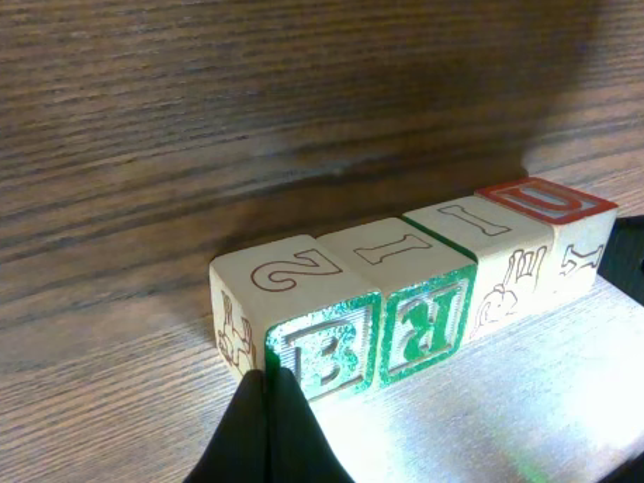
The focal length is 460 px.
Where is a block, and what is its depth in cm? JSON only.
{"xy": [419, 274], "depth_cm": 10.8}
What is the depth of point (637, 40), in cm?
16.0
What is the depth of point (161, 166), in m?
0.099
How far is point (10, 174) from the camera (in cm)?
8.6
